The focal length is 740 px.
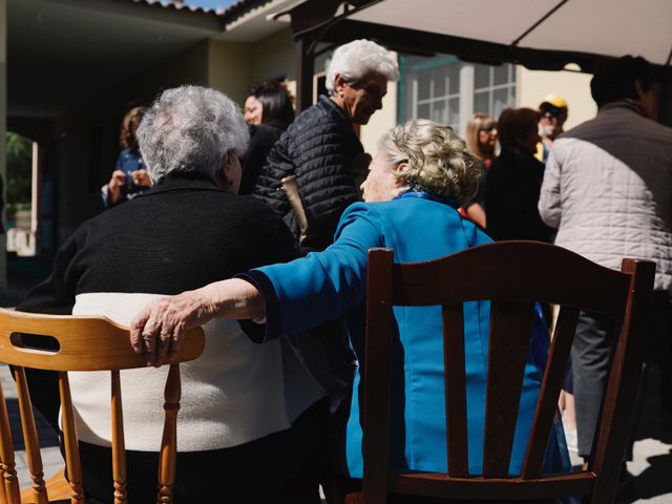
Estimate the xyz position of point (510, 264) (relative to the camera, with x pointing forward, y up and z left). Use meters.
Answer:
(1.27, -0.02, -0.30)

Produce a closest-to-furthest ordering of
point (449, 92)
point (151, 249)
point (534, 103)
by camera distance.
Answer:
point (151, 249) < point (534, 103) < point (449, 92)

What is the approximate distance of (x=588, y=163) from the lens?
3146 millimetres

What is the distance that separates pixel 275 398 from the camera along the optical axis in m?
1.70

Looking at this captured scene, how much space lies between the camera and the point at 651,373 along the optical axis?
19.3ft

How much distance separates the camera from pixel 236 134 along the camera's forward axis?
73.4 inches

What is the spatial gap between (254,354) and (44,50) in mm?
13450

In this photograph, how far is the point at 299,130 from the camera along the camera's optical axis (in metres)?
2.78

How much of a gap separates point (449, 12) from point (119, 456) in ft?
11.8

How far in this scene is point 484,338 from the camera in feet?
4.97

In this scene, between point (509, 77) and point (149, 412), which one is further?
point (509, 77)

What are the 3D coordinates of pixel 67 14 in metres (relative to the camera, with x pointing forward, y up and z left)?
(10.91, 3.50, 3.94)

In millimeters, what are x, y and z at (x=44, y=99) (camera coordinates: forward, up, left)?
(19297, 3970, 7571)

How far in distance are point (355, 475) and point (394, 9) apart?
3128mm

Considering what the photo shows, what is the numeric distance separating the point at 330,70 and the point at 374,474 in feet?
6.33

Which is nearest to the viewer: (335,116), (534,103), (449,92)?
(335,116)

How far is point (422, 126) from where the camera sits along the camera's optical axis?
5.76 feet

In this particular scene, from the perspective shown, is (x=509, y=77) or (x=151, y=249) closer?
(x=151, y=249)

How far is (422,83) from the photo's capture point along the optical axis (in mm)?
8898

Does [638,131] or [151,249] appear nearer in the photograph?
[151,249]

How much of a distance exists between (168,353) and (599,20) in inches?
158

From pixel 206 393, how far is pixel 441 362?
1.62 ft

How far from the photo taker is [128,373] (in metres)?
1.53
